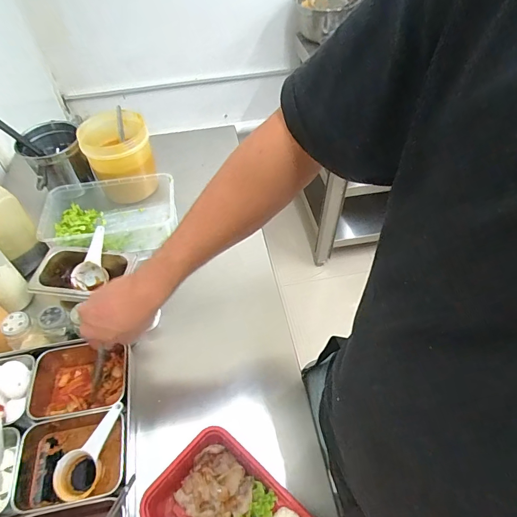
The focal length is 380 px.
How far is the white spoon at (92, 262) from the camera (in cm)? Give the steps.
Opposite edges: (104, 227), (72, 286)
Actual size across the view ≈ 11.9 cm
Apparent size = √((104 − 72)² + (286 − 227)²) = 67 px
Distance from the camera = focal length × actual size ÷ apparent size = 380 × 11.9 ÷ 67 = 67.5 cm
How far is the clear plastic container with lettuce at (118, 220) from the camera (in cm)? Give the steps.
Opposite edges: (37, 230), (177, 212)
Actual size across the view ≈ 28.7 cm
Apparent size = √((177 − 37)² + (230 − 212)²) = 141 px
Distance from the camera = focal length × actual size ÷ apparent size = 380 × 28.7 ÷ 141 = 77.3 cm
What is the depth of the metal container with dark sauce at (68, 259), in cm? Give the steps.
Opposite edges: (41, 261), (132, 270)
Actual size across the view ≈ 16.3 cm
Apparent size = √((132 − 41)² + (270 − 261)²) = 91 px
Distance from the camera = focal length × actual size ÷ apparent size = 380 × 16.3 ÷ 91 = 68.1 cm
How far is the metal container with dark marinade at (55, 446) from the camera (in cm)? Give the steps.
Opposite edges: (17, 463), (124, 462)
Actual size across the view ≈ 14.1 cm
Apparent size = √((124 − 17)² + (463 − 462)²) = 107 px
Distance from the camera = focal length × actual size ÷ apparent size = 380 × 14.1 ÷ 107 = 50.1 cm
